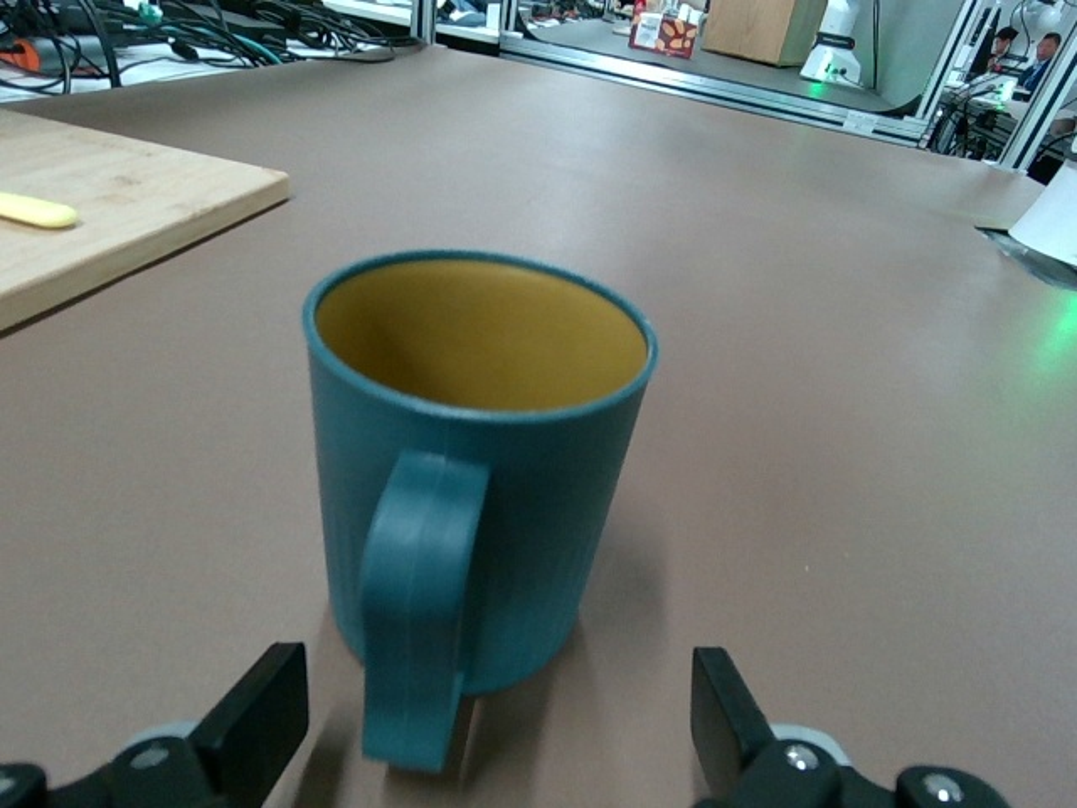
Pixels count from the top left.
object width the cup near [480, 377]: 7 cm
